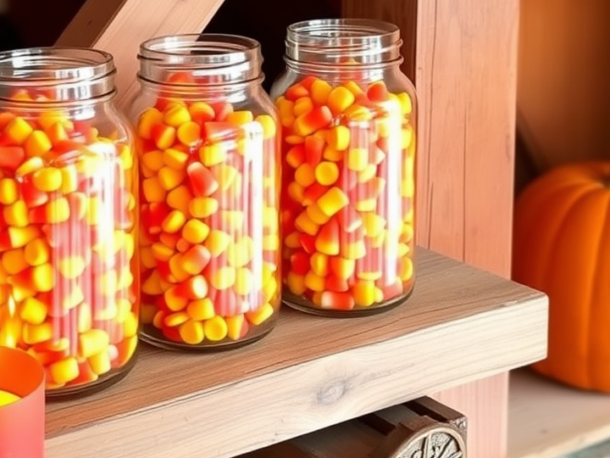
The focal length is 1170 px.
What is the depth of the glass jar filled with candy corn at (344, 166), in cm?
89.8
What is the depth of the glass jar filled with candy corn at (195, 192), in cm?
83.3
